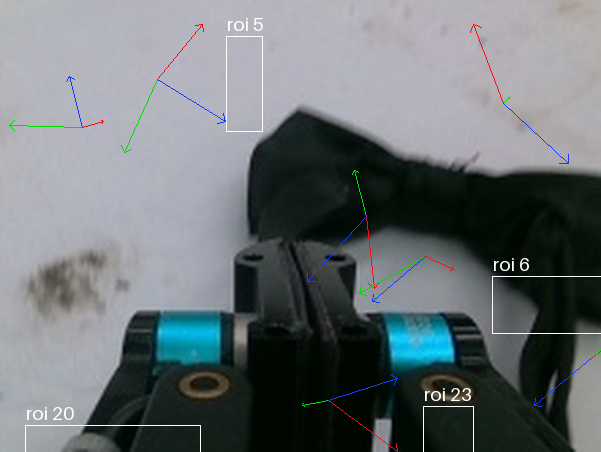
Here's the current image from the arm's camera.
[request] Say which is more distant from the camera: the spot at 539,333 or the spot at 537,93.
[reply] spot at 537,93
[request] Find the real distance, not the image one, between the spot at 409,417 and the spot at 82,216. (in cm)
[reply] 12
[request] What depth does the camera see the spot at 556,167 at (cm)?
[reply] 19
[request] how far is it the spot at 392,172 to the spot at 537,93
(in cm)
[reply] 7
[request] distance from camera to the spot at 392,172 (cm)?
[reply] 16
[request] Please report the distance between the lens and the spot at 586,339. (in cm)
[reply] 15
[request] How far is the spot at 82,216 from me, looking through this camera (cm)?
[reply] 17
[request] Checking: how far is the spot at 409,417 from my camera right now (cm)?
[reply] 7
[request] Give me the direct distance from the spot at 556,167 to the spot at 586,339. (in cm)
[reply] 6
